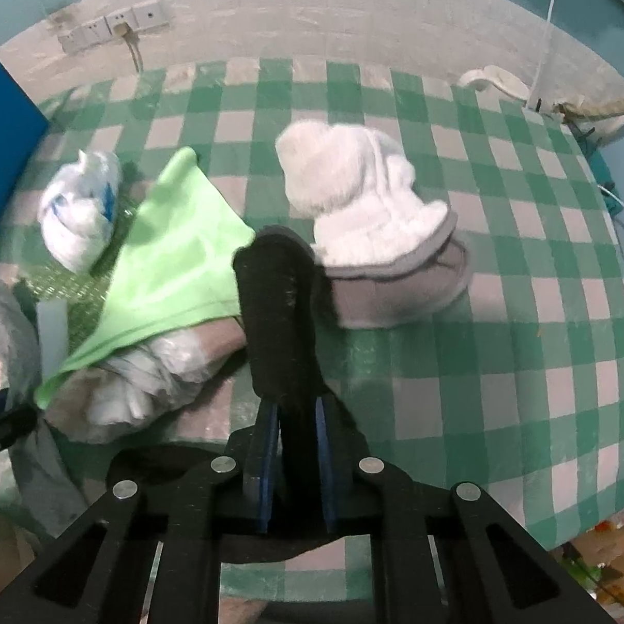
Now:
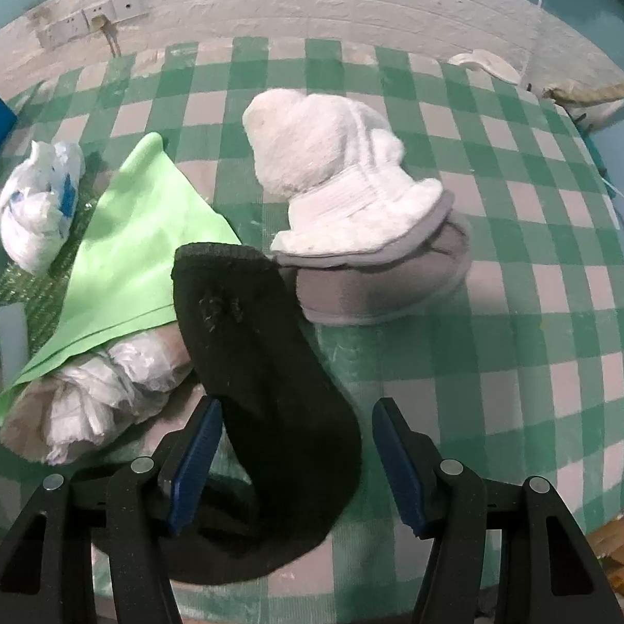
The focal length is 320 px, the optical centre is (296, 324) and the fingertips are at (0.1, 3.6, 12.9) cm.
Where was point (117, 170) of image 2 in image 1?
[154, 181]
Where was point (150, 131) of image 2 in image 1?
[183, 145]
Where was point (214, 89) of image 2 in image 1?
[243, 108]
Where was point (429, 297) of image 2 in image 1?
[434, 305]
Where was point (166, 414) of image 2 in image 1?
[196, 403]
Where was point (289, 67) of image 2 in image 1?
[312, 90]
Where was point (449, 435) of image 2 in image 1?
[451, 429]
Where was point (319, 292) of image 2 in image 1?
[339, 299]
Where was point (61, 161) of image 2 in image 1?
[102, 170]
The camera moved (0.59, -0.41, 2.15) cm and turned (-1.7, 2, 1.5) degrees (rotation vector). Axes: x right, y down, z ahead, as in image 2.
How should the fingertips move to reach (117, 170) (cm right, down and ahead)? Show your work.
Match in image 1: (154, 181)
Lens distortion: too large to triangulate
Depth by eye ≈ 17.5 cm
Right of the camera ≈ -12.2 cm
Down from the camera ≈ -10.5 cm
Offset = (right, down, depth) - fingertips = (-12.2, -10.5, 17.5) - (0.1, 3.6, 12.9) = (-12.3, -14.1, 4.6) cm
Is that point where the fingertips would close? no
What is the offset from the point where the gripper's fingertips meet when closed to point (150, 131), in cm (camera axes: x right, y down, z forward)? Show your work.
Match in image 1: (183, 145)
Lens distortion: too large to triangulate
Depth by eye ≈ 18.2 cm
Right of the camera ≈ -10.5 cm
Down from the camera ≈ -14.0 cm
Offset = (right, down, depth) - fingertips = (-10.5, -14.0, 18.2) - (0.1, 3.6, 12.9) = (-10.6, -17.6, 5.3) cm
Is that point where the fingertips would close? no
